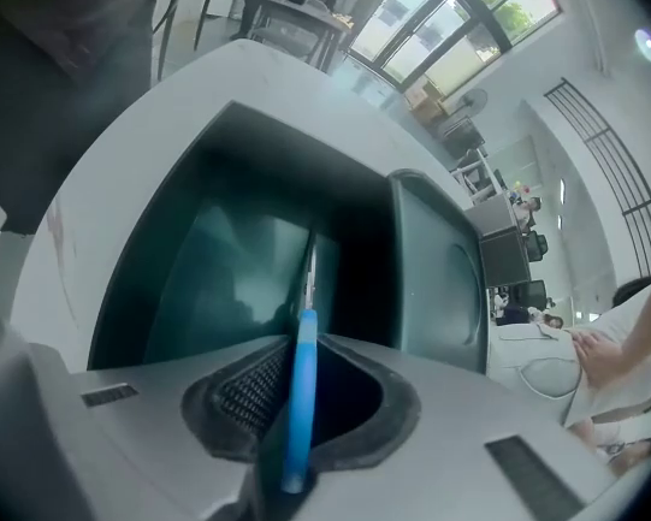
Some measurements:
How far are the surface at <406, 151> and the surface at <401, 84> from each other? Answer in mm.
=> 4383 mm
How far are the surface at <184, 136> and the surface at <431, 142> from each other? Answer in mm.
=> 4088 mm
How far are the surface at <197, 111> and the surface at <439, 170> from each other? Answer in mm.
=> 479 mm
